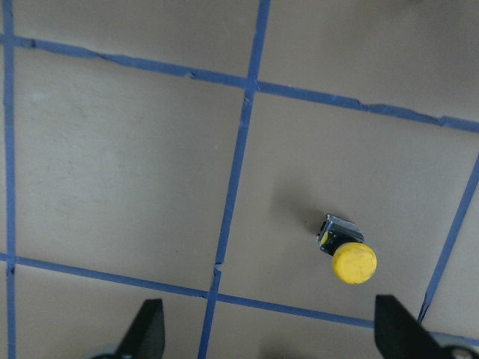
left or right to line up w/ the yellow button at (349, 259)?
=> right
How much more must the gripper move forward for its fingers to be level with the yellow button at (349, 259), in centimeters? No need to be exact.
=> 16 centimeters
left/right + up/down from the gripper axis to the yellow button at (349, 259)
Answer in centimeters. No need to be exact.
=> 9 centimeters to the right / 3 centimeters down
